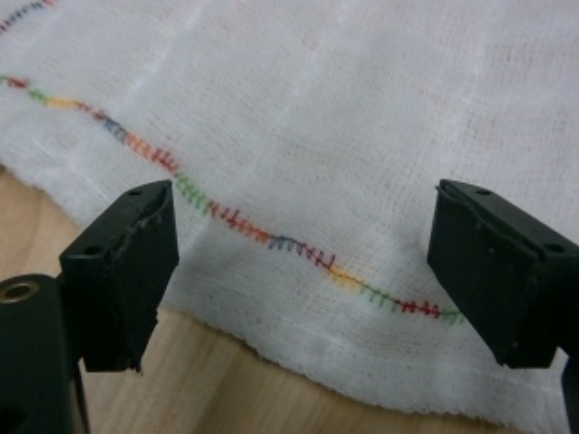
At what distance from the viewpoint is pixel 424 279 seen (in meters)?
0.110

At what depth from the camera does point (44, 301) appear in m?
0.062

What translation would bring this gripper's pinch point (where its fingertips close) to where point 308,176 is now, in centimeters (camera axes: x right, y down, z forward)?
(-0.1, -1.5, 1.0)

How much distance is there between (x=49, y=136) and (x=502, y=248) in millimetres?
135

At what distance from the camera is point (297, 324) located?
107 millimetres

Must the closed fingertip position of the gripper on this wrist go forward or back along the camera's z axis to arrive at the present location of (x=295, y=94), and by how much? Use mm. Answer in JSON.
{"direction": "forward", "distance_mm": 21}

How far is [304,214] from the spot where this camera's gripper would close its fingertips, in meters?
0.007

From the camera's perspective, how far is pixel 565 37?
141 millimetres

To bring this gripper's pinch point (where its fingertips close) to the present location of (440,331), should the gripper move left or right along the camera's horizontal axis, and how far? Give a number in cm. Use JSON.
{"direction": "right", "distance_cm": 3.4}

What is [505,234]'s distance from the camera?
0.076 meters

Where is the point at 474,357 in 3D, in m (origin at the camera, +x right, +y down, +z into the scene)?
(0.048, 0.037, 0.103)

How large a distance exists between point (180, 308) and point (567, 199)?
0.388ft

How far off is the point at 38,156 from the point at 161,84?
0.047 meters

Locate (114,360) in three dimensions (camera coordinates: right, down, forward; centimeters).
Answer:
(-3.3, 2.7, 7.2)

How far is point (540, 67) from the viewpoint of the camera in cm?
13.6

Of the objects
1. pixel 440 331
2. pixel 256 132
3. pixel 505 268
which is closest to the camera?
pixel 505 268

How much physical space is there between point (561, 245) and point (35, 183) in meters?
0.139

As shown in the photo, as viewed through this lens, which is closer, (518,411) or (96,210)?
(518,411)

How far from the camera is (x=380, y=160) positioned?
124 millimetres

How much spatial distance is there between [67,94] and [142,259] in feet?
0.294

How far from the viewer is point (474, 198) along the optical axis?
3.40 inches

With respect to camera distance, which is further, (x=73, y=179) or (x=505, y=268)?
(x=73, y=179)

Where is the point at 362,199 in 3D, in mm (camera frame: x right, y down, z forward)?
(22, -5, 119)

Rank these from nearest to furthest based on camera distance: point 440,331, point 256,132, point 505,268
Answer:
point 505,268 < point 440,331 < point 256,132

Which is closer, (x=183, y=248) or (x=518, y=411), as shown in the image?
(x=518, y=411)

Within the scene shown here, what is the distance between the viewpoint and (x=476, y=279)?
0.274 ft

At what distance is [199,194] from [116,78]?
0.182 feet
